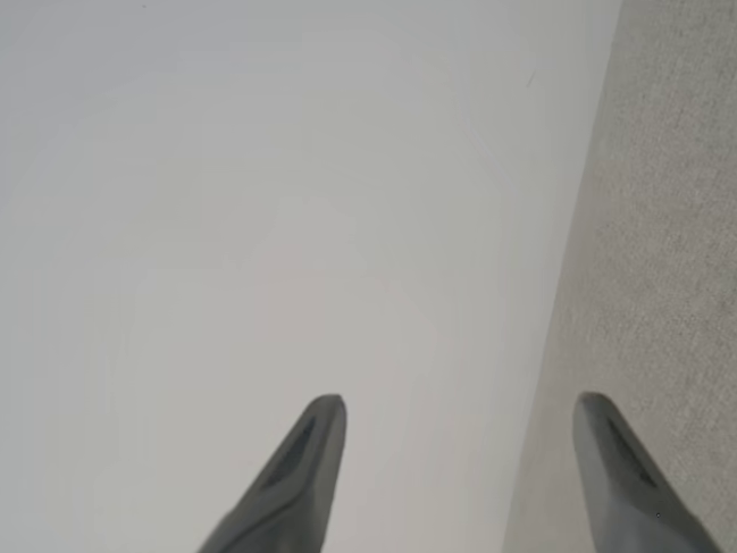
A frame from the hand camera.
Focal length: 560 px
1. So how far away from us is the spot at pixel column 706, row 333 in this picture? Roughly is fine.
20 centimeters
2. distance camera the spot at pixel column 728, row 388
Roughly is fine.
18 centimeters
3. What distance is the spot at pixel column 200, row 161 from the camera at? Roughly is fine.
48 centimeters
